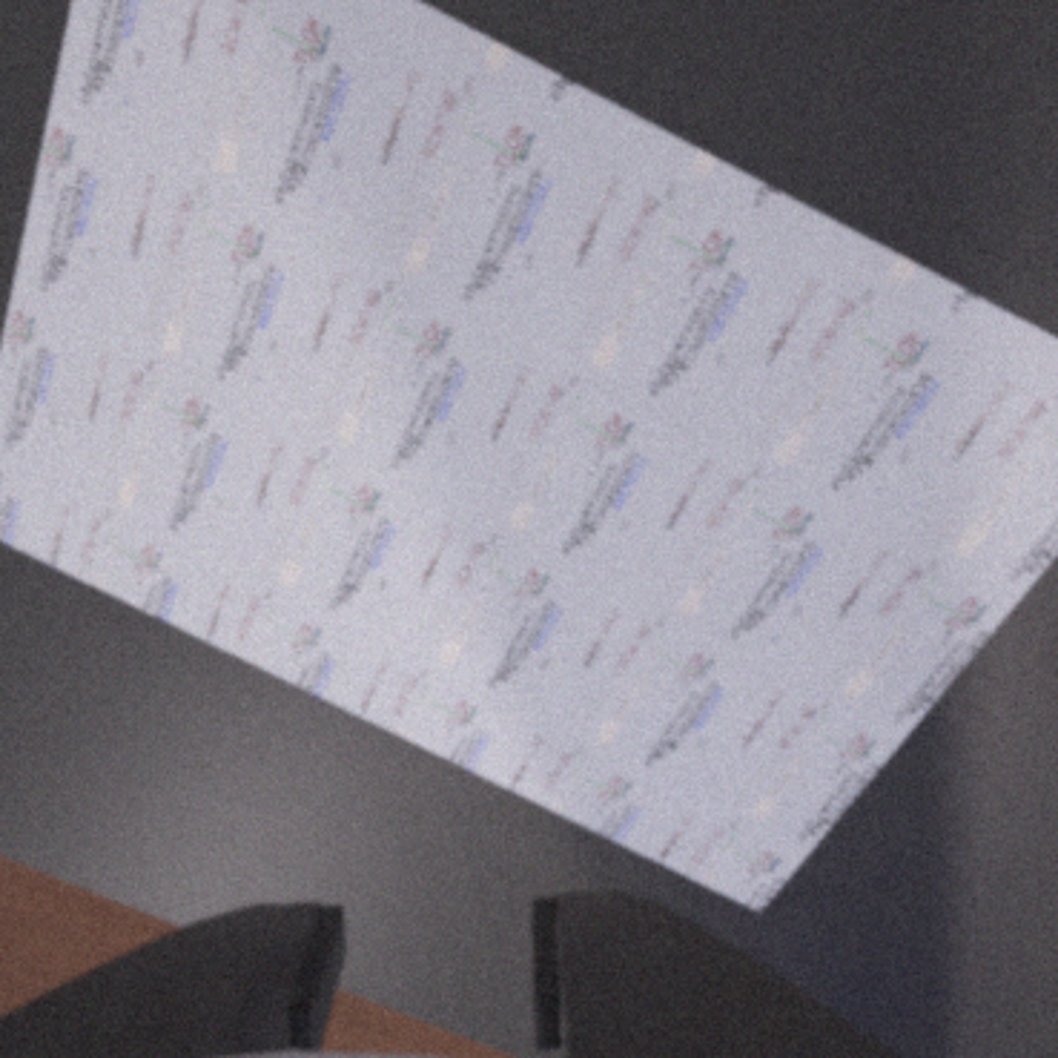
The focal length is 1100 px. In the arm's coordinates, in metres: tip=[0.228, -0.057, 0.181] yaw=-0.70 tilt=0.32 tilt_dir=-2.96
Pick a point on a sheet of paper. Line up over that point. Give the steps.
Sheet of paper: pixel (506, 399)
Going straight down, the gripper lands at: (649, 327)
Error right in the image ≈ -0.040 m
Error up in the image ≈ -0.022 m
Image right, in the arm's axes = (cos(yaw), sin(yaw)) = (cos(-0.70), sin(-0.70)) = (0.765, -0.644)
Image up, in the arm's axes = (-sin(yaw), cos(yaw)) = (0.644, 0.765)
Move = error right * image right + error up * image up = -0.040 * (0.765, -0.644) + (-0.022) * (0.644, 0.765) = (-0.045, 0.009) m
Goal = tip + move = (0.228, -0.057) + (-0.045, 0.009) = (0.183, -0.048) m
Length of the move = sqrt((-0.045)^2 + 0.009^2) = 0.046 m
Lined up already (within 0.02 m)? 0.046 >= 0.02, so no
